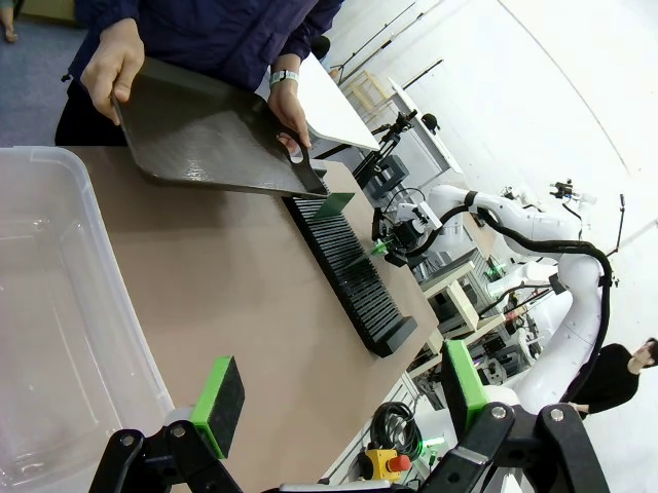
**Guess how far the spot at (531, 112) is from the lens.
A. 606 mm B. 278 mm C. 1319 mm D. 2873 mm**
D.

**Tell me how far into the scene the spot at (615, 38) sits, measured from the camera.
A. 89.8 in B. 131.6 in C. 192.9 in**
A.

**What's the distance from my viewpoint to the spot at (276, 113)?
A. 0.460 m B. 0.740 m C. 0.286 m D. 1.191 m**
B.

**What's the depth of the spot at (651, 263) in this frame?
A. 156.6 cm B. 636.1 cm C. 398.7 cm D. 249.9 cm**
D.

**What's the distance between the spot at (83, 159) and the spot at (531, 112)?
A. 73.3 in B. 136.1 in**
B.

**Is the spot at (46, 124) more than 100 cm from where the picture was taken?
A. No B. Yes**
B.

